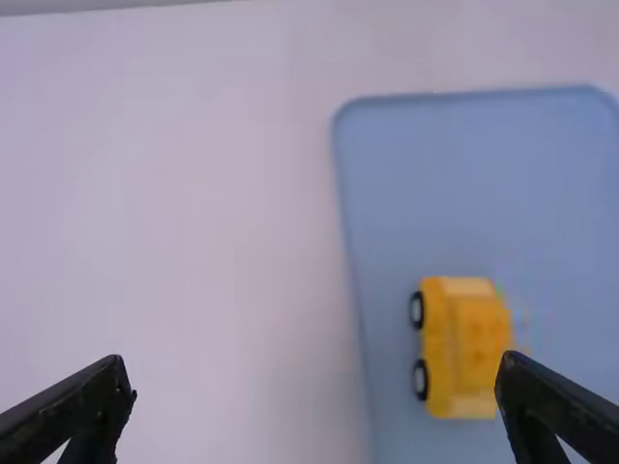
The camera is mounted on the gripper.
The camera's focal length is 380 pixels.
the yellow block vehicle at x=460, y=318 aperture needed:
5.8 centimeters.
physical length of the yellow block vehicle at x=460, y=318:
9.2 centimeters.
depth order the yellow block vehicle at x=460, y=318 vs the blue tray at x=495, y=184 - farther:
The blue tray.
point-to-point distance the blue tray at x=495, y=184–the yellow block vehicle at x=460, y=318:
15.1 centimeters.
